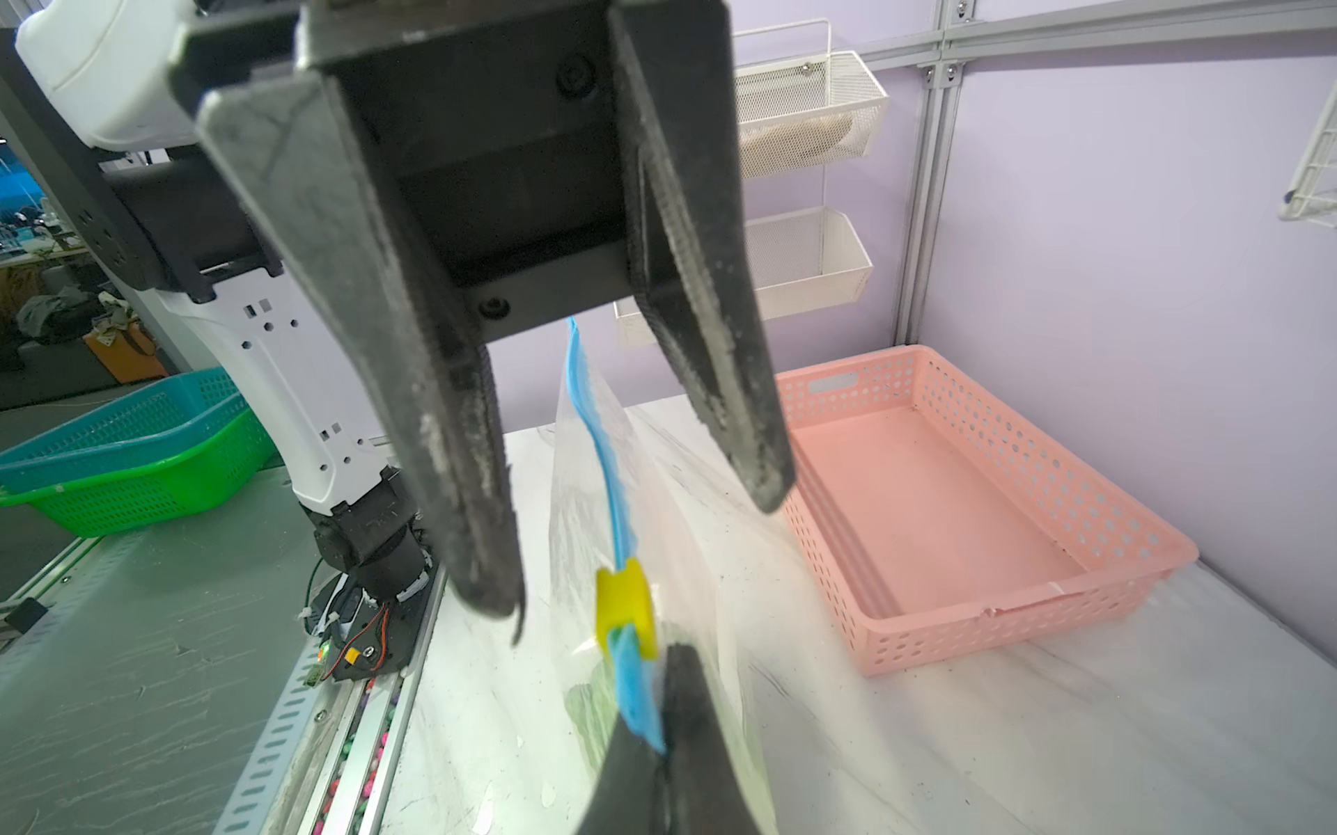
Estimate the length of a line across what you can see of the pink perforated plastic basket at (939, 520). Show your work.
Actual size: about 30.1 cm
Opposite edges: (949, 362), (1016, 642)
Size in the image = sqrt((1016 - 949)^2 + (642 - 362)^2) = 288 px
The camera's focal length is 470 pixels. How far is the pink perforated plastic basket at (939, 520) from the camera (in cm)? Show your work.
Depth = focal length * actual size / size in the image = 470 * 30.1 / 288 = 49.1 cm
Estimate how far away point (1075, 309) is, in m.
0.518
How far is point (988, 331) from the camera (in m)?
0.647
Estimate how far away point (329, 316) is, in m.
0.068
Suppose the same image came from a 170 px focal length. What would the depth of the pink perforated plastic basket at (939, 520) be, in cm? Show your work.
Depth = focal length * actual size / size in the image = 170 * 30.1 / 288 = 17.8 cm
